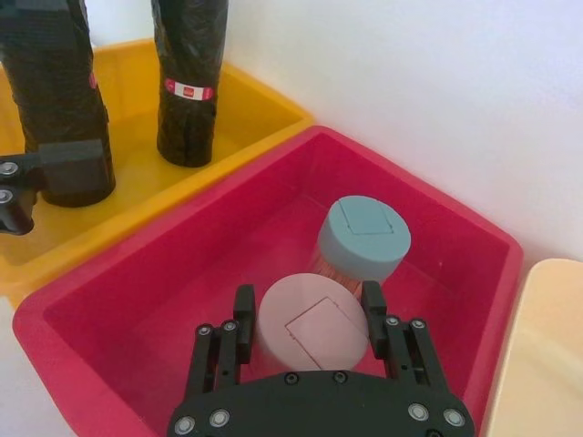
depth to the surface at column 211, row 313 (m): 0.22
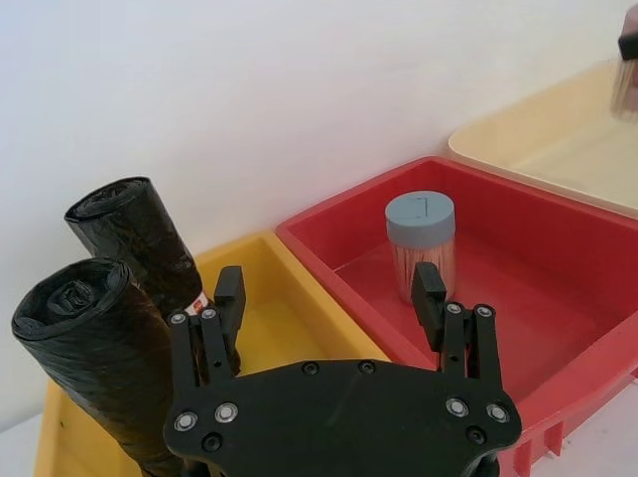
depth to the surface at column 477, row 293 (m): 0.33
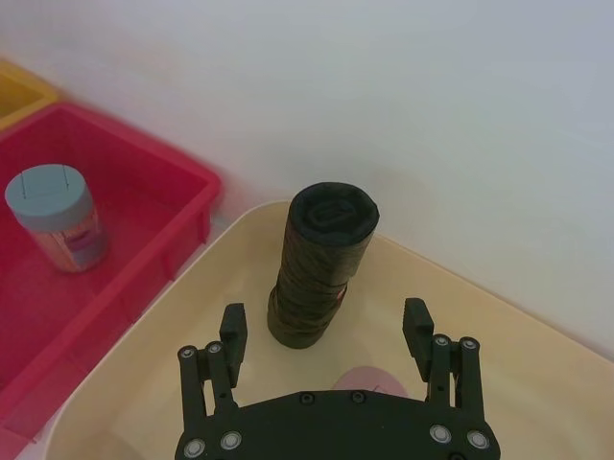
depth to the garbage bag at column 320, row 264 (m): 0.20
